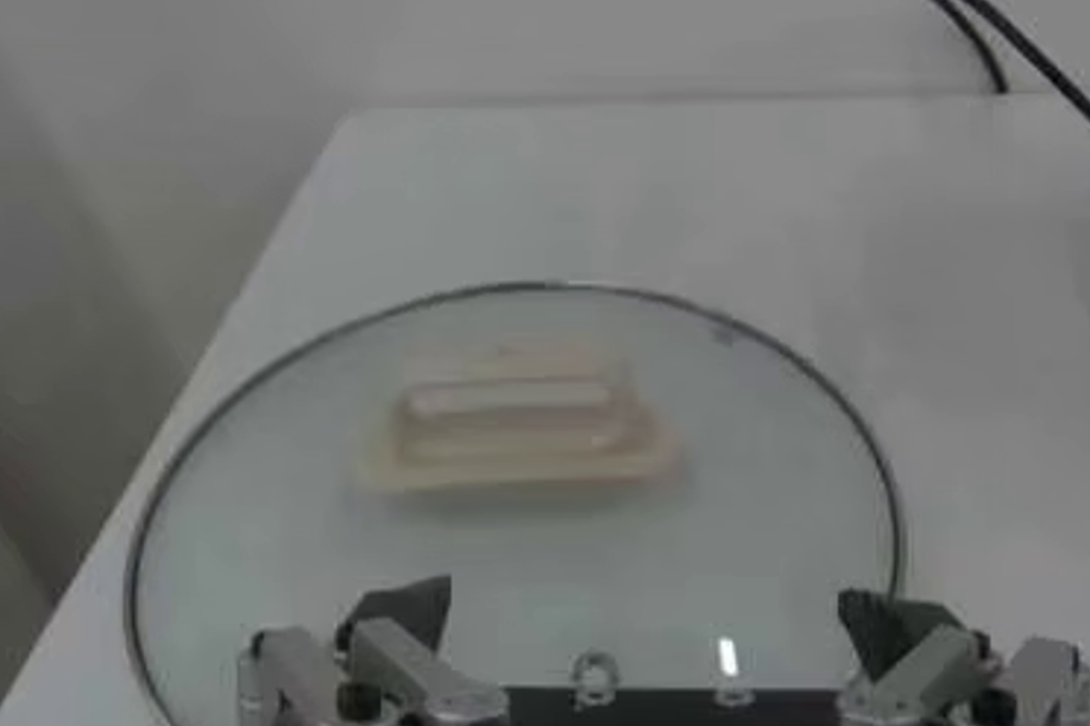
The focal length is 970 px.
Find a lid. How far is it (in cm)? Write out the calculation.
Position in the image: (569, 446)
Endpoints: (129, 577), (877, 449)
Size in pixels = sqrt((877 - 129)^2 + (577 - 449)^2) = 759 px
Physical size ≈ 28.5 cm
Depth = focal length * physical size / size in pixels = 970 * 28.5 / 759 = 36.4 cm
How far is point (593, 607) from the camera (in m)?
0.330
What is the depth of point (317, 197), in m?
0.574
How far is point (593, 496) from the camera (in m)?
0.367
